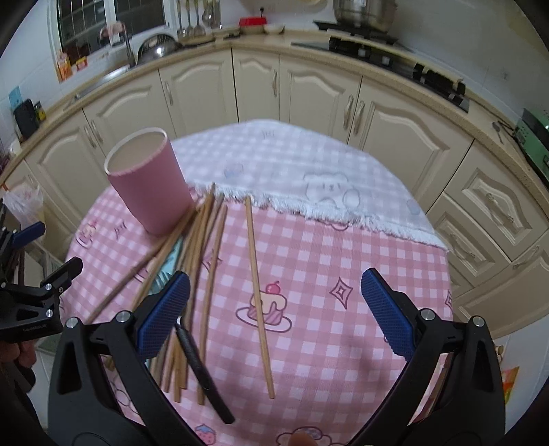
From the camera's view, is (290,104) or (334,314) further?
(290,104)

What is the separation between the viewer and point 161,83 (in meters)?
0.82

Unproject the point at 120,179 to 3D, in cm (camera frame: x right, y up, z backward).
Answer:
(-15.2, 3.1, -16.4)

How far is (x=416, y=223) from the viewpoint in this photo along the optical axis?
9.89 inches

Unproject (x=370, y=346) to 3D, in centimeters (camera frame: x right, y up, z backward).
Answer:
(9.4, -13.6, -16.6)

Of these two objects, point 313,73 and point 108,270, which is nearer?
point 108,270

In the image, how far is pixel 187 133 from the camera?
1.14 meters

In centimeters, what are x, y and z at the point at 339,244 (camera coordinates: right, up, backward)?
(7.4, -3.9, -24.0)

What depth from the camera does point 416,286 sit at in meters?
0.20

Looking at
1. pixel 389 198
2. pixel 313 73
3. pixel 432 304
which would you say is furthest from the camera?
pixel 313 73

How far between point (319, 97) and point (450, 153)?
0.54m

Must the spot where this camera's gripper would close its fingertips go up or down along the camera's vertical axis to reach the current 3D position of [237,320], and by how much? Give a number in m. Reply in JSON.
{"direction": "down", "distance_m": 0.072}

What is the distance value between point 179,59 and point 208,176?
96.2 centimetres

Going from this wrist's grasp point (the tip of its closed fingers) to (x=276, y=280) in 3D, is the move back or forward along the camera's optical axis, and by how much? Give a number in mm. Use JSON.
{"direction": "forward", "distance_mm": 86}

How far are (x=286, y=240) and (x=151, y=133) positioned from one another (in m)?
0.21

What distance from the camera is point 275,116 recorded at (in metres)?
1.04

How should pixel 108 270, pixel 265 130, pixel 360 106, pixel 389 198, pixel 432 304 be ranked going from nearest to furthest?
pixel 432 304 → pixel 108 270 → pixel 389 198 → pixel 265 130 → pixel 360 106

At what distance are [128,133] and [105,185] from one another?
1.111 feet

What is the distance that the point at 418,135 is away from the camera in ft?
1.71

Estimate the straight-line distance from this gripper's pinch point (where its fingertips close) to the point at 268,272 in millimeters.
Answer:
96

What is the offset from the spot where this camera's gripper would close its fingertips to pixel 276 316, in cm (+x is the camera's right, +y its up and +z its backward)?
(-0.1, -6.7, -6.2)

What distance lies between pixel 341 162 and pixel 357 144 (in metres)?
0.50

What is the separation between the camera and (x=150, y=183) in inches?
7.31

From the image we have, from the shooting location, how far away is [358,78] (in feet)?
1.88

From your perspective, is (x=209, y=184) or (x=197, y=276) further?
(x=209, y=184)

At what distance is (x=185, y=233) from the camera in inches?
9.77

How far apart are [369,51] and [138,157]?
2.650ft
